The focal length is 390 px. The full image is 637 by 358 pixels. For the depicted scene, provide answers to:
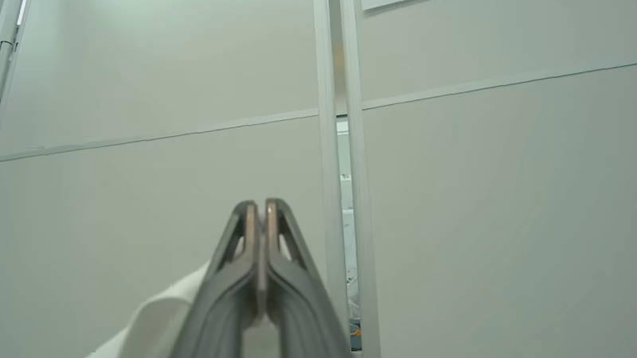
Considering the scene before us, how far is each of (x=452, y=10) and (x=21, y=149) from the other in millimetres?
1095

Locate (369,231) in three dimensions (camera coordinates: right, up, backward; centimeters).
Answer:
(9.4, -10.1, -77.3)

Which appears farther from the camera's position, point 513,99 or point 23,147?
point 23,147

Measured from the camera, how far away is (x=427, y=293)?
28.72 inches

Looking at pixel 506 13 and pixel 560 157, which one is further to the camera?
pixel 506 13

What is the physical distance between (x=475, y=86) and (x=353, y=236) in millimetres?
369

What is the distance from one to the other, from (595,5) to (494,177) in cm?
38.0

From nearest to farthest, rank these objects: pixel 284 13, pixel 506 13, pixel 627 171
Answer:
pixel 627 171 < pixel 506 13 < pixel 284 13

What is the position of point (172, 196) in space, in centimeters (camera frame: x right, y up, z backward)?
(-32.8, -4.0, -84.7)

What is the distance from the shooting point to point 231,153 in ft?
2.79

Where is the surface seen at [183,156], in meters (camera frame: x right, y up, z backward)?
(-0.308, 0.051, -0.866)

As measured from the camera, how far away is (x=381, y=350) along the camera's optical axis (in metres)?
0.71

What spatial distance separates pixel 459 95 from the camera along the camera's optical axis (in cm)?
81.4

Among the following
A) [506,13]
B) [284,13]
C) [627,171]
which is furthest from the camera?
[284,13]

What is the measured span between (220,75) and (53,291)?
646 mm

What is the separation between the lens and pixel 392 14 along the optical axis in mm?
883

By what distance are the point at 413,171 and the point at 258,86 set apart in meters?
0.38

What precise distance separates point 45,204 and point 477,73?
101.6cm

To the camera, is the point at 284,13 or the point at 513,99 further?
the point at 284,13

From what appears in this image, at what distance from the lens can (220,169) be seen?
2.777ft

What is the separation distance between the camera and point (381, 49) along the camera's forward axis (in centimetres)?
86.5

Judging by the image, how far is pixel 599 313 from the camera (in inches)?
26.64

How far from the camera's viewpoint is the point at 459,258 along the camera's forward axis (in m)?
0.74
